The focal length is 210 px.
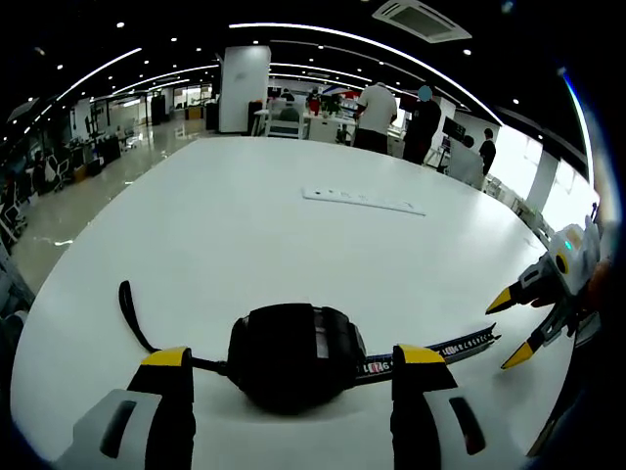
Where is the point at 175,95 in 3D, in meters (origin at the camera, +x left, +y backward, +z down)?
(3.650, -4.029, -4.411)

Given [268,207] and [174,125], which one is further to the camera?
[174,125]

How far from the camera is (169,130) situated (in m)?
3.97

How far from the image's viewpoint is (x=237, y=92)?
381.6 cm

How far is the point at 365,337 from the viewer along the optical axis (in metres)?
0.18

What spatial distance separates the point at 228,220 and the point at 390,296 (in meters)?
0.25

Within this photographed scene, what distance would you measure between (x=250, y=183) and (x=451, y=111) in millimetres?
7647

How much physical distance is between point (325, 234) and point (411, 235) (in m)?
0.17

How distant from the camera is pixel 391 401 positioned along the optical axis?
5.21 inches

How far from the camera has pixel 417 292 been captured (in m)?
0.24

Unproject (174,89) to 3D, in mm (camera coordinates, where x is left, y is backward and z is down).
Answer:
(3669, -3897, -4571)

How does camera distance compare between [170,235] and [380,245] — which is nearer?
[170,235]

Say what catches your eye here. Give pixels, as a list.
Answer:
- tape measure [291, 344]

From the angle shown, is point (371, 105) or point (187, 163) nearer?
point (187, 163)

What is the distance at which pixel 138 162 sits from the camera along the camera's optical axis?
262.4 cm

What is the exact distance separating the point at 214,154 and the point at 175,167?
0.14 metres

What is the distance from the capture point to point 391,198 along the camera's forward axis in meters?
0.46

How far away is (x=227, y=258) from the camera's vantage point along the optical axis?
24.0 cm
